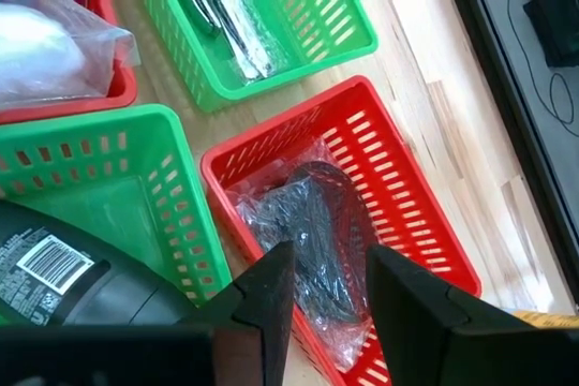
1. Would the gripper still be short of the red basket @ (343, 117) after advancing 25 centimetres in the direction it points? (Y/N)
N
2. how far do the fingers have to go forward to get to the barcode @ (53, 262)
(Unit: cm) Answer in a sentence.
The gripper's remaining advance to be level with the barcode @ (53, 262) is 1.9 centimetres.
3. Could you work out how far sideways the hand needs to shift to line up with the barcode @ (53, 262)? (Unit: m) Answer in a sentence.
Centering the tool tip on the barcode @ (53, 262) calls for a sideways translation of 0.105 metres to the left.
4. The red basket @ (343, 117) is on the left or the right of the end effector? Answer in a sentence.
The red basket @ (343, 117) lies to the gripper's right.
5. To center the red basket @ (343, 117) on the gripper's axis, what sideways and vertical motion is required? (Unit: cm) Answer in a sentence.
To line the gripper up with the red basket @ (343, 117) in its own frame, it should move 1.9 centimetres to the right and 2.6 centimetres up.
